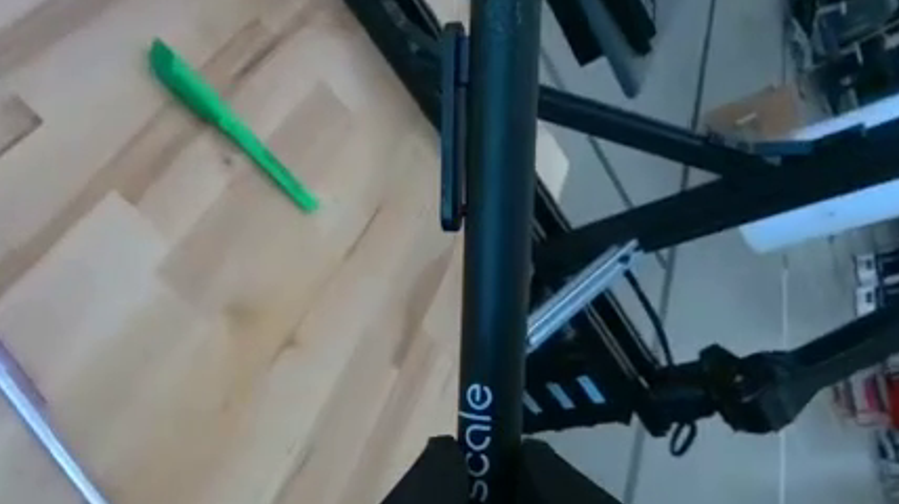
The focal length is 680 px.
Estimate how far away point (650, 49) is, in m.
0.84
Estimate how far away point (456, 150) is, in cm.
9.9
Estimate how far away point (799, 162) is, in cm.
52.2
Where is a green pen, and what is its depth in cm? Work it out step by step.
Position in the image: (179, 78)
Opposite edges: (151, 49), (311, 210)
Size in the image = sqrt((311 - 151)**2 + (210 - 49)**2) = 227 px
Physical size ~ 13.4 cm
Depth = focal length * physical size / size in the image = 680 * 13.4 / 227 = 40.1 cm
